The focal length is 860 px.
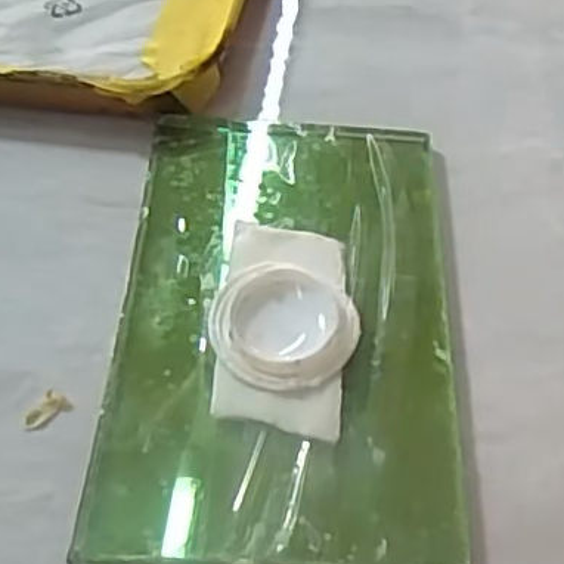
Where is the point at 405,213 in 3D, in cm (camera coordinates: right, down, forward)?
(2.7, -1.5, 19.0)

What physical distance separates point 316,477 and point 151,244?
63mm

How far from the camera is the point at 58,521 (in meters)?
0.155

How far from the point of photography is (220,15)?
229 millimetres

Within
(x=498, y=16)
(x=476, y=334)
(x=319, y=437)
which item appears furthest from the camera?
(x=498, y=16)

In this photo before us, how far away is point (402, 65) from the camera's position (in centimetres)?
22.1

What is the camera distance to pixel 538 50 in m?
0.224

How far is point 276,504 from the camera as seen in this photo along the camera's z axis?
0.495ft

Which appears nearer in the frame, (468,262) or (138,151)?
(468,262)

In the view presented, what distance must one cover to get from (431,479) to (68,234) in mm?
96

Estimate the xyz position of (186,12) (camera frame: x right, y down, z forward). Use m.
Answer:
(-0.025, -0.070, 0.229)

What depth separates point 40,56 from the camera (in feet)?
0.723

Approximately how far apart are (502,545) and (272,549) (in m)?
0.041

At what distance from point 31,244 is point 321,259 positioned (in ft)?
0.212

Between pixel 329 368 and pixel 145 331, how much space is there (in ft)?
0.125

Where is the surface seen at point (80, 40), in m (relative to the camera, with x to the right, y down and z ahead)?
(-0.051, -0.061, 0.224)

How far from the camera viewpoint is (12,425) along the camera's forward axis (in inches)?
6.53

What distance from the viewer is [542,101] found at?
0.213 metres

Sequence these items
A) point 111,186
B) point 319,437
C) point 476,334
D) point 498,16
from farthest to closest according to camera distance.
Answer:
point 498,16
point 111,186
point 476,334
point 319,437

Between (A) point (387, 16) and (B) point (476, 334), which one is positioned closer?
(B) point (476, 334)

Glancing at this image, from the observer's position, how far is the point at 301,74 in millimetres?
218

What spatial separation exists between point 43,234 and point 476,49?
4.65 inches
